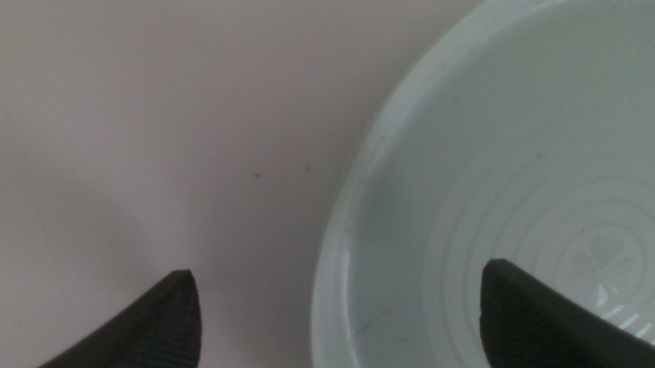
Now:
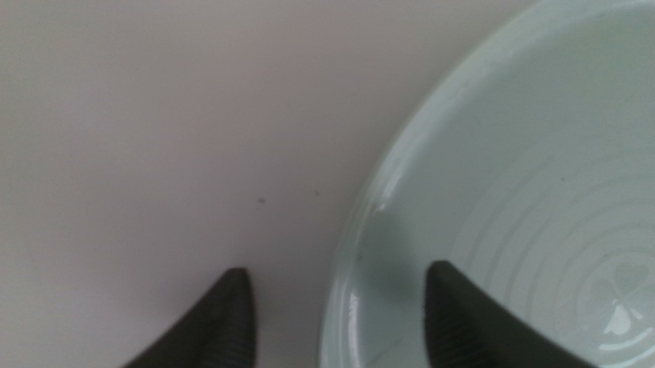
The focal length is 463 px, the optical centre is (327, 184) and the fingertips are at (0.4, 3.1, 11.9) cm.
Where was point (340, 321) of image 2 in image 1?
[331, 285]
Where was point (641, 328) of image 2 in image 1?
[617, 301]
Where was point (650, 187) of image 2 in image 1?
[620, 166]
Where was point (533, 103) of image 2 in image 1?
[508, 86]
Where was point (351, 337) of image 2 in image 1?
[343, 304]
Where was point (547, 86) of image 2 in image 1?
[519, 70]
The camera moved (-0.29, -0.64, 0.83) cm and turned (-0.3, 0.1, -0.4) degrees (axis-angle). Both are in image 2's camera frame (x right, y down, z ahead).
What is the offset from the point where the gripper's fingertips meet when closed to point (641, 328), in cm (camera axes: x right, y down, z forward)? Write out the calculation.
In image 1: (617, 301)
Lens distortion: small
With the camera's turn undone = (617, 301) rotated by (0.3, -0.1, 0.4) degrees = (615, 300)
Parallax in y = 300 - 328 = -28 px
Pixels from centre = 300 - 184 = 116 px
Depth = (focal length * move down - pixels from centre * move ahead) / parallax = (463 * (-0.64) - 116 * 0.83) / (-28) = (-296.32 - 96.28) / (-28) = -392.6 / (-28) = 14.0 cm
Right of the camera = (x - centre x) * depth / focal length = (641 - 327) * 14.0 / 463 = 9.5 cm
Down from the camera = (y - centre y) * depth / focal length = (328 - 184) * 14.0 / 463 = 4.4 cm
From the fingertips = (right, down, depth) - fingertips = (9.5, 4.4, 14.0) - (0.4, 3.1, 11.9) = (9.1, 1.3, 2.1) cm
Is that point where the fingertips would close? no
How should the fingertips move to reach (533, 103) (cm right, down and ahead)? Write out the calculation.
In image 1: (508, 86)
Lens distortion: small
With the camera's turn undone = (508, 86) rotated by (0.3, -0.1, 0.4) degrees = (508, 85)
Parallax in x = 508 - 533 = -25 px
Pixels from centre = 508 - 327 = 181 px
Depth = (focal length * move right - pixels from centre * move ahead) / parallax = (463 * (-0.29) - 181 * 0.83) / (-25) = (-134.27 - 150.23) / (-25) = -284.5 / (-25) = 11.4 cm
Right of the camera = (x - centre x) * depth / focal length = (533 - 327) * 11.4 / 463 = 5.1 cm
Down from the camera = (y - centre y) * depth / focal length = (103 - 184) * 11.4 / 463 = -2.0 cm
From the fingertips = (right, down, depth) - fingertips = (5.1, -2.0, 11.4) - (0.4, 3.1, 11.9) = (4.7, -5.1, -0.5) cm
Is that point where the fingertips would close? no
